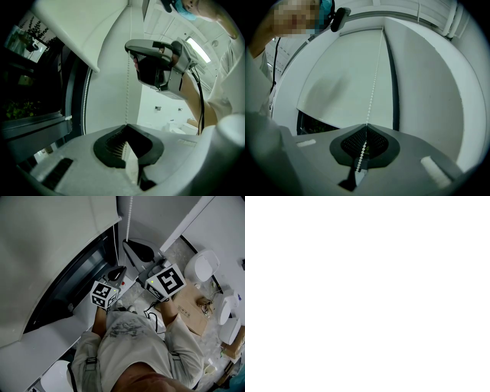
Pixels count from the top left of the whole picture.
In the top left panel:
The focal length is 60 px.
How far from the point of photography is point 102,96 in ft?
0.751

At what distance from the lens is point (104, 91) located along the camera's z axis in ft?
0.752

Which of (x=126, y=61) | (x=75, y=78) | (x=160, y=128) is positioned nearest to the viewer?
(x=75, y=78)

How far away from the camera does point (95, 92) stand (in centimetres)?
22.9

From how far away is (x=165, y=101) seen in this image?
1.708 meters

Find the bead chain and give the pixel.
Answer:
(127, 95)

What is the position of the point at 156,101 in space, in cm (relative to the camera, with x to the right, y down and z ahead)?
(103.7, 13.0, 171.5)

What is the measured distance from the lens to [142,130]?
79 mm

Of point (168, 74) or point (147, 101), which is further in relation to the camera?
point (147, 101)

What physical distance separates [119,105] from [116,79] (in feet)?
0.357

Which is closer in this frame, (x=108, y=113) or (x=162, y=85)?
(x=162, y=85)

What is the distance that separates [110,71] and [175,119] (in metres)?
2.624

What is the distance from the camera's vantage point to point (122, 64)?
23.1 cm

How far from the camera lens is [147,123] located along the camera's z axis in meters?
1.662

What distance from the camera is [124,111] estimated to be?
0.746 ft

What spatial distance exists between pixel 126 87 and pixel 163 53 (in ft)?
0.552

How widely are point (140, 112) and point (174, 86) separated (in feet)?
5.642

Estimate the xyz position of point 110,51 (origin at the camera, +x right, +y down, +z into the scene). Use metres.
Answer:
(-0.064, -0.221, 0.232)
